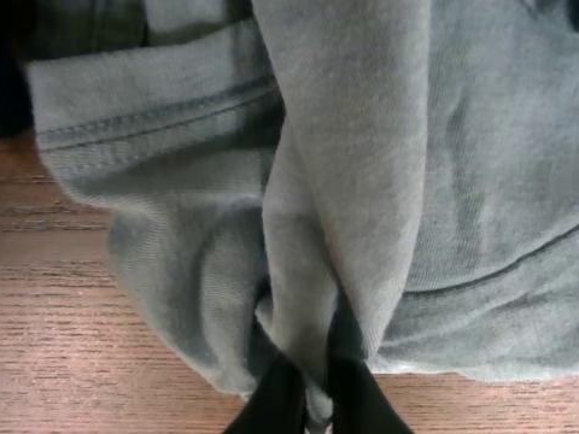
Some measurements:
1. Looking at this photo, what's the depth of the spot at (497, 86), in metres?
0.082 m
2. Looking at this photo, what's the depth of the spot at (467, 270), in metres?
0.096 m
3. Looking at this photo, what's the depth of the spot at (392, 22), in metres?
0.073 m
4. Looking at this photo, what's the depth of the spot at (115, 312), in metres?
0.108 m
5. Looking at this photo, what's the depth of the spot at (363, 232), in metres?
0.088 m
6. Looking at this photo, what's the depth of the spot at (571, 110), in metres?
0.084 m
